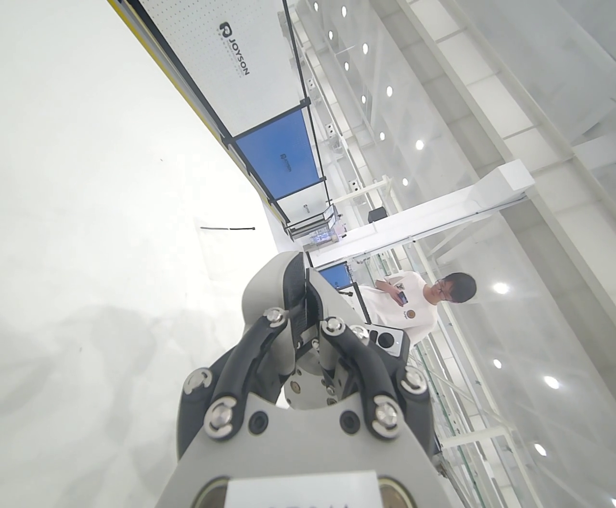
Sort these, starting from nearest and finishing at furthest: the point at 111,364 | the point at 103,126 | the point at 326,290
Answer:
the point at 326,290, the point at 111,364, the point at 103,126

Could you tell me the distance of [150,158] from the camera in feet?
0.81

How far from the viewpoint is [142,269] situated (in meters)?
0.19

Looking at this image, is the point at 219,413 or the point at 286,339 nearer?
the point at 219,413

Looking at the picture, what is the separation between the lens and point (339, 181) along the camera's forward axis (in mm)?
4696

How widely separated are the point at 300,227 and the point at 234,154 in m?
1.72

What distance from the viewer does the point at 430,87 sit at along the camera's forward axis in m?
3.56

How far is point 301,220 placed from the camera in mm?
3477

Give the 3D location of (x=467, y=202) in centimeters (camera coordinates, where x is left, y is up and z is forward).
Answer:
(-228.2, 77.8, 296.1)

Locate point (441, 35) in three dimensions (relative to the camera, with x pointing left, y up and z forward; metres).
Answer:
(-2.127, 3.401, 3.275)

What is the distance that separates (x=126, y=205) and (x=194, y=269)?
9.4 centimetres

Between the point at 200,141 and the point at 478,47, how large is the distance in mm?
4783

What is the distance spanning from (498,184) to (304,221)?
2520 mm

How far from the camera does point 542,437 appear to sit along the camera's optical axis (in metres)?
3.27

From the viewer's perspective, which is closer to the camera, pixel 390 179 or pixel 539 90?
pixel 539 90

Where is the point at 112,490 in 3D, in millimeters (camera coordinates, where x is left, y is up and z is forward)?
(105, -129, 119)

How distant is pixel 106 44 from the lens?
235mm

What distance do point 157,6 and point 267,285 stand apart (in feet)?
6.50

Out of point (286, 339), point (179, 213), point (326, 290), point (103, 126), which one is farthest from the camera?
point (179, 213)

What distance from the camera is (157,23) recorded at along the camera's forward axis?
1270 mm

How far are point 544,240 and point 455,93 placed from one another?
2.43 metres

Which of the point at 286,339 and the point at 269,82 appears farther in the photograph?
the point at 269,82

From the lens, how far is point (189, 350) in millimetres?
207
